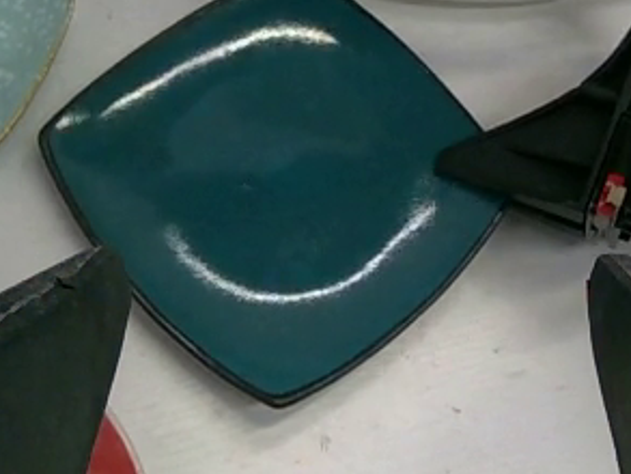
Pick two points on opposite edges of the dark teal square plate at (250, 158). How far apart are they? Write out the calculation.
Physical size ≈ 18.4 cm
Edges: (165, 33), (400, 328)
Size in the image = √((400 - 165)² + (328 - 33)²) = 377 px
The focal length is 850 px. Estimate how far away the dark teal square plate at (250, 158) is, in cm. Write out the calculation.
Depth = focal length × physical size / size in the image = 850 × 18.4 / 377 = 41.5 cm
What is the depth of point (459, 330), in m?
0.420
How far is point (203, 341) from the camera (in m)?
0.366
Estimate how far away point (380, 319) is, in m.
0.392
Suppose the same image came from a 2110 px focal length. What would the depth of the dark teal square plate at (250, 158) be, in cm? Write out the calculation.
Depth = focal length × physical size / size in the image = 2110 × 18.4 / 377 = 103.0 cm
